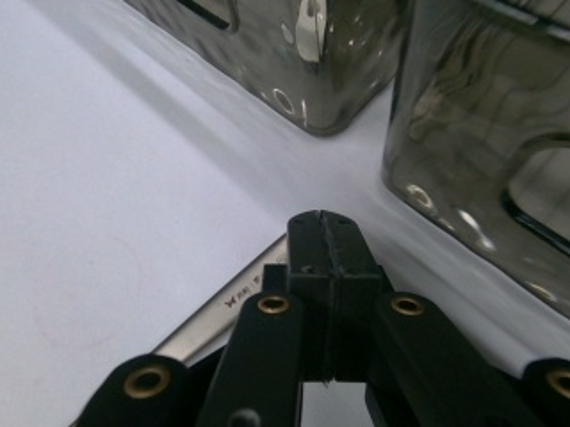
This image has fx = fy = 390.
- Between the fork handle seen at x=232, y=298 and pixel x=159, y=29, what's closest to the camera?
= fork handle seen at x=232, y=298
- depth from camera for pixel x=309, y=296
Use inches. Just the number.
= 2.9
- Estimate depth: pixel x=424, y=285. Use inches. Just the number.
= 4.5
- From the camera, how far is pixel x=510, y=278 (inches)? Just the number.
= 4.4
